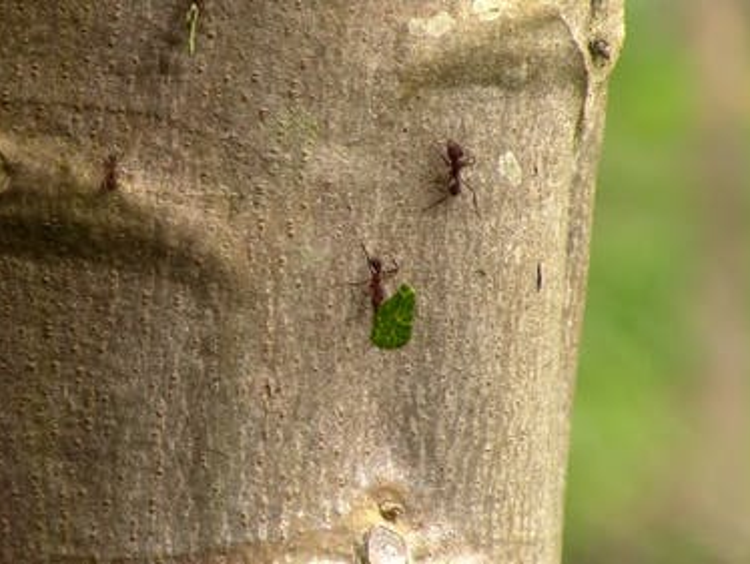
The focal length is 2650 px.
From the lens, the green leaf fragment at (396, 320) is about 42.2 centimeters away.
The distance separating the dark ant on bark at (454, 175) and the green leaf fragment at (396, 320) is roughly 2.5 centimeters.
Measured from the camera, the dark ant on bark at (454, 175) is 42.6 centimeters away.
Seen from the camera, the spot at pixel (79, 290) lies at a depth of 41.8 centimeters.
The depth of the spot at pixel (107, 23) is 41.7 centimeters.
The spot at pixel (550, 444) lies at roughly 45.7 centimeters from the camera.
